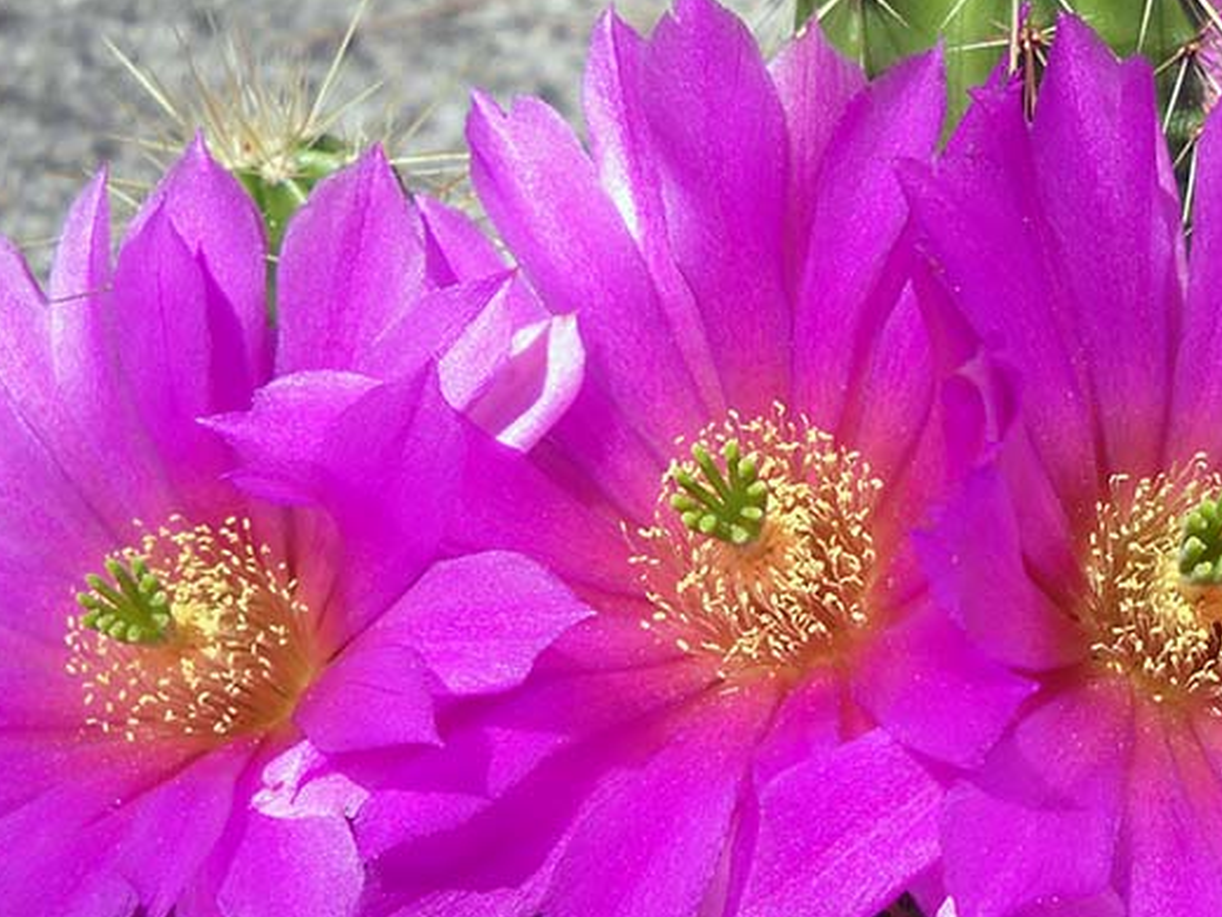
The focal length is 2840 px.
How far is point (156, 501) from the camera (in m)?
0.248
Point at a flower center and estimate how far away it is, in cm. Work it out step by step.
Location: (762, 544)
Edges: (710, 654), (816, 429)
Apparent size = sqrt((816 - 710)^2 + (654 - 429)^2) = 249 px
Real size ≈ 2.1 cm
Depth = focal length * real size / apparent size = 2840 * 2.1 / 249 = 24.0 cm
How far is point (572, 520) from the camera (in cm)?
24.3
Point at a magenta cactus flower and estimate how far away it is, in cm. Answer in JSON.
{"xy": [717, 560], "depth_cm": 24.7}
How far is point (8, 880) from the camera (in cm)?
21.7
